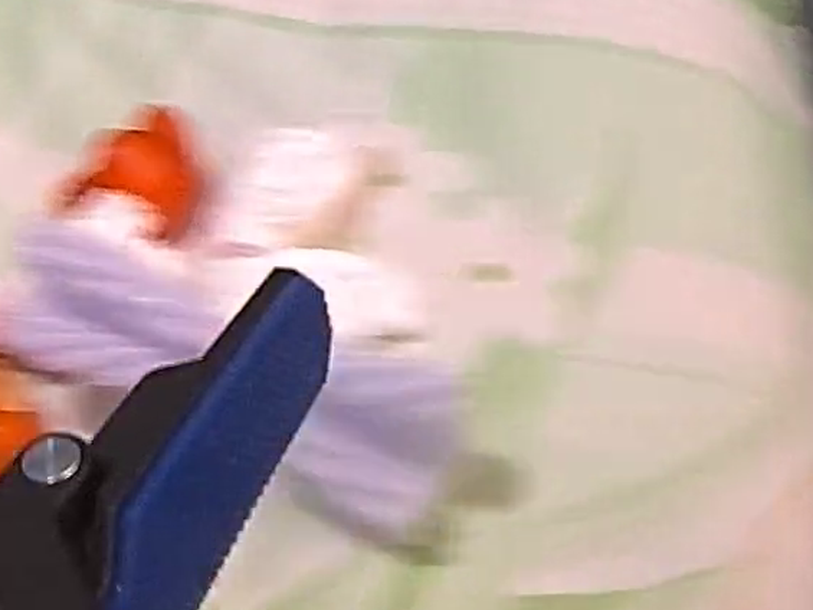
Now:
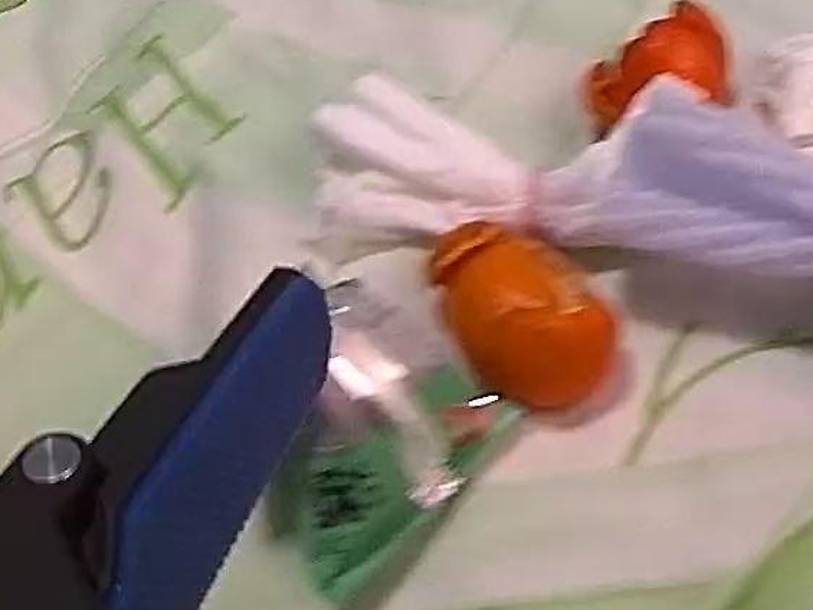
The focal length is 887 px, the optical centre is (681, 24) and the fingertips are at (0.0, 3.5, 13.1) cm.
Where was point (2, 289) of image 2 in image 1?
out of view
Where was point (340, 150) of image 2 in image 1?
out of view
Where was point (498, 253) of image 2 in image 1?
out of view
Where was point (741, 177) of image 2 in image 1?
[106, 305]
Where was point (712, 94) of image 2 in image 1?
[160, 205]
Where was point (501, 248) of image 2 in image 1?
out of view
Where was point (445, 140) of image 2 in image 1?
out of view
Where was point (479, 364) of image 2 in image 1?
out of view
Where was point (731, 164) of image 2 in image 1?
[95, 293]
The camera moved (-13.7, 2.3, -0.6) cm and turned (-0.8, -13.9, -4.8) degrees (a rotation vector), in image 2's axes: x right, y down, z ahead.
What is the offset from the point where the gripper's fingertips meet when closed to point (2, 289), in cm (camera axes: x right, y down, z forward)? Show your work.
Same point in image 1: out of view, so can't triangulate
Depth by eye ≈ 22.8 cm
Right of the camera ≈ -23.3 cm
Down from the camera ≈ 9.1 cm
Offset = (right, down, depth) − fingertips = (-23.3, 9.1, 22.8) − (0.0, 3.5, 13.1) = (-23.3, 5.6, 9.7) cm
Between the fingers? no
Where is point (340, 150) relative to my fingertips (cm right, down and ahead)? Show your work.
Same point in image 1: out of view, so can't triangulate
Depth by eye ≈ 27.9 cm
Right of the camera ≈ -11.4 cm
Down from the camera ≈ 4.2 cm
Offset = (right, down, depth) − fingertips = (-11.4, 4.2, 27.9) − (0.0, 3.5, 13.1) = (-11.4, 0.7, 14.8) cm
Between the fingers? no
